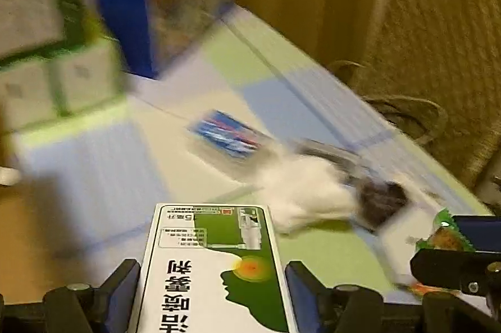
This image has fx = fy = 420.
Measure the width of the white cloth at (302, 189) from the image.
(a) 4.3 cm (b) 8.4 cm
b

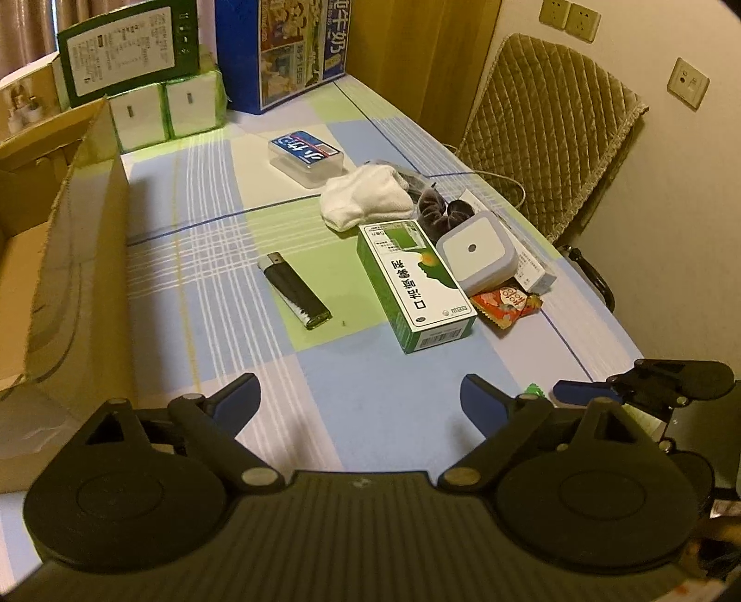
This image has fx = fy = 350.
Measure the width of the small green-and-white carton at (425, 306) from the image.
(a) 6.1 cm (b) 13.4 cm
a

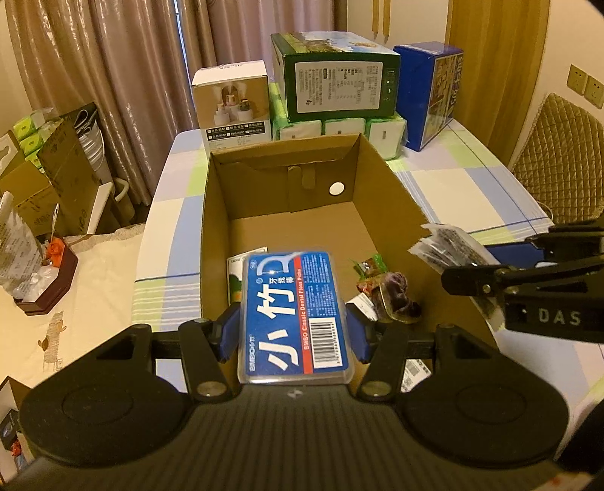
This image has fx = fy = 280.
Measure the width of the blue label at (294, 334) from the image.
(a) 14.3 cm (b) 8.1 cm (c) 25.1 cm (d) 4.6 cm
d

